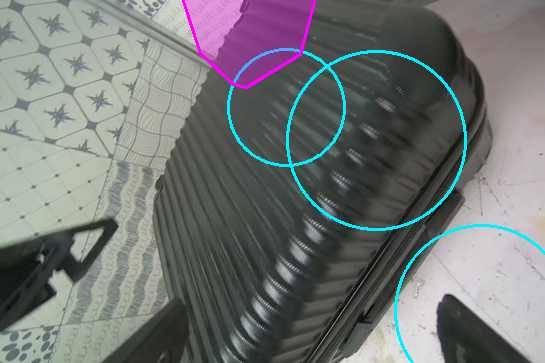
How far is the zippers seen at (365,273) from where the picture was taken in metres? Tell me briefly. It's 0.232 m away.
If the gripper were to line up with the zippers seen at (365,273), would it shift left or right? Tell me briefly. Right, that's it.
